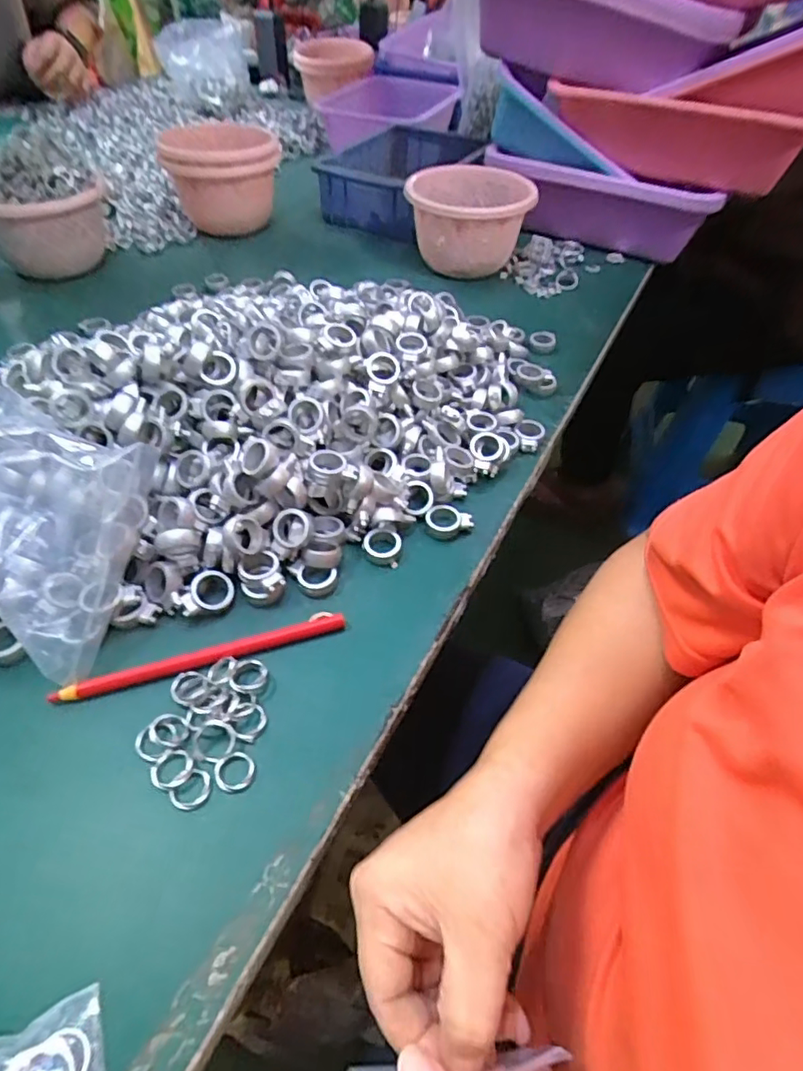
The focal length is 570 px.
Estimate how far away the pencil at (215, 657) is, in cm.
33.7
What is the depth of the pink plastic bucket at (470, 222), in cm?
63.7
